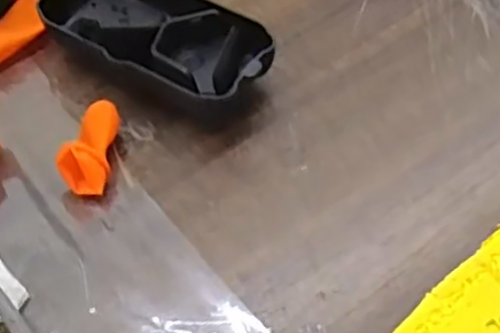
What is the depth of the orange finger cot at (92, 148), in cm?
31.2
